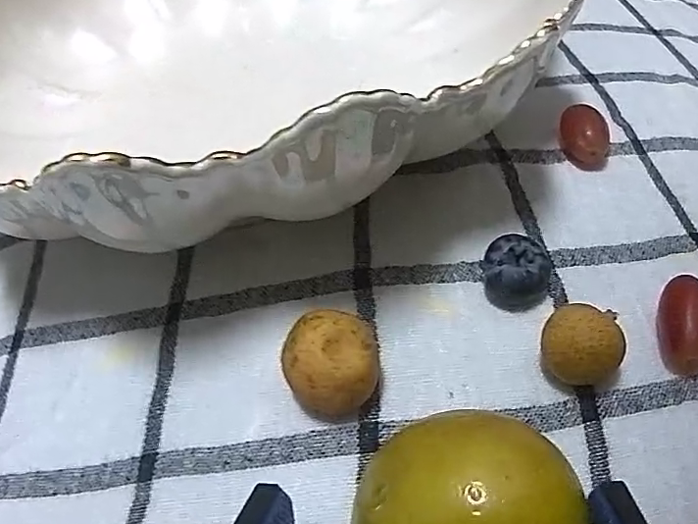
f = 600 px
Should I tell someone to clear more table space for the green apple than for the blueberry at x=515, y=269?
yes
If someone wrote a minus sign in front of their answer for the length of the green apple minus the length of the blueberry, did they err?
yes
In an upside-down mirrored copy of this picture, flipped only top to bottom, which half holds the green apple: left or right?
right
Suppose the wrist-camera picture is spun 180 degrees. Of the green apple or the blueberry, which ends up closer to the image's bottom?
the blueberry
